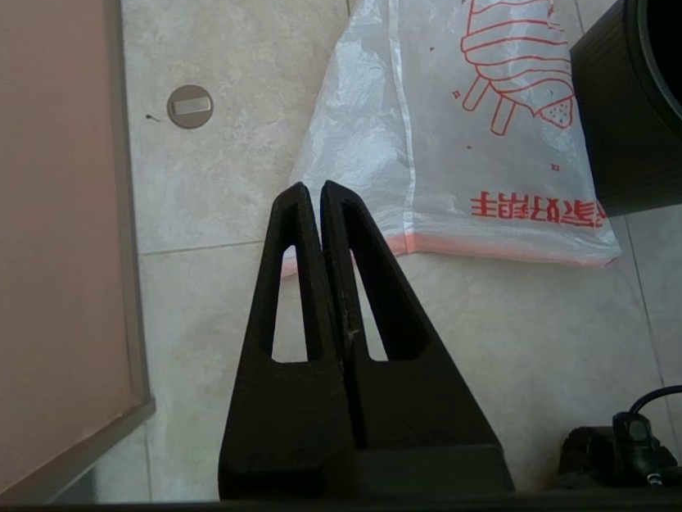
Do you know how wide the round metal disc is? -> 5.8 centimeters
